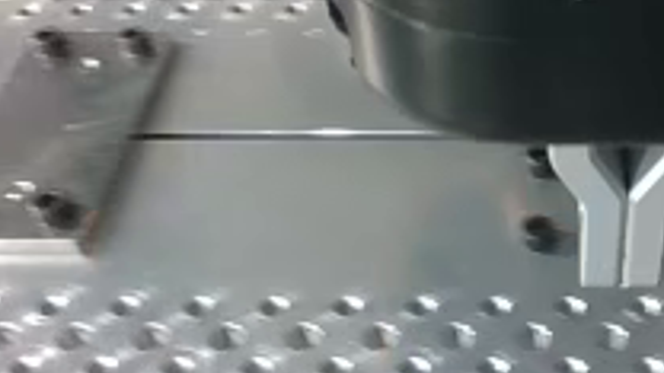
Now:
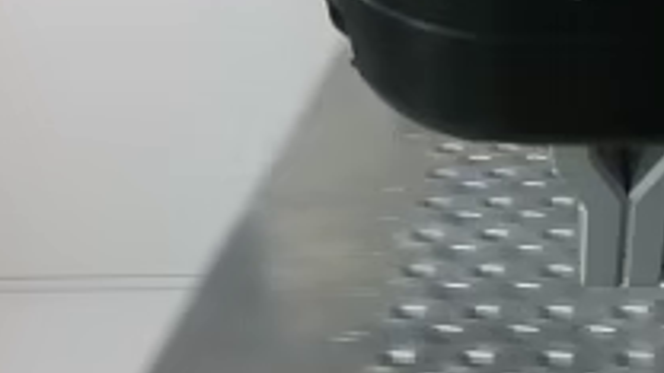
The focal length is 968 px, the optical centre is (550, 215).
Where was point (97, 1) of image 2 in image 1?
out of view
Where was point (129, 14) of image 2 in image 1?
out of view
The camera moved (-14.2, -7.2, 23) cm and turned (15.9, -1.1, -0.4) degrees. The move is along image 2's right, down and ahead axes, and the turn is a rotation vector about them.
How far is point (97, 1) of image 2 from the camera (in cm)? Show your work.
Match in image 1: out of view, so can't triangulate
Depth ≈ 122.8 cm
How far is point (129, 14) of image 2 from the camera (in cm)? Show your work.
Match in image 1: out of view, so can't triangulate
Depth ≈ 123.7 cm
